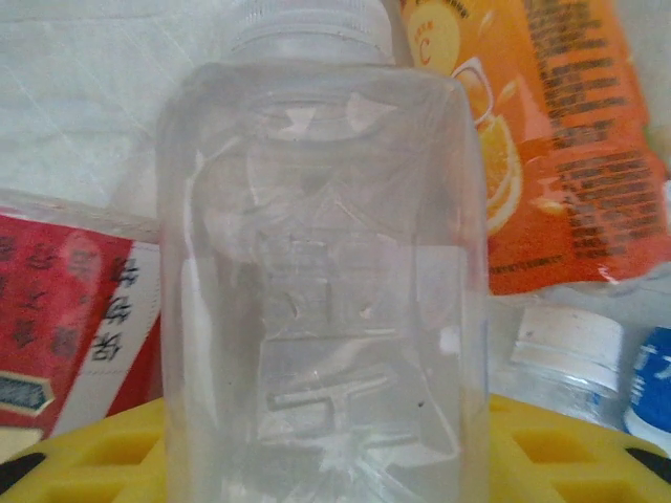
(1) which one is more distant the point at (84, 475) or the point at (96, 248)
A. the point at (84, 475)
B. the point at (96, 248)
Solution: B
(2) depth from camera for the orange-label bottle near (524, 136)
A. 102 mm
B. 204 mm
Solution: A
(3) Given the point at (33, 21) and the red-label bottle near (73, 335), return the one closer to the camera.
A. the red-label bottle near (73, 335)
B. the point at (33, 21)
Solution: A
(4) How far is the point at (127, 133) from where the picture was taken?
A. 274 mm
B. 157 mm
Solution: B
(5) Could you work out the distance between the orange-label bottle near (524, 136) and the point at (96, 248)?
A. 106 mm
B. 1020 mm
C. 479 mm
D. 225 mm
Solution: A
(6) At what distance from the camera does the point at (587, 48) appear?
A. 55 mm
B. 182 mm
C. 100 mm
D. 30 mm
Solution: C
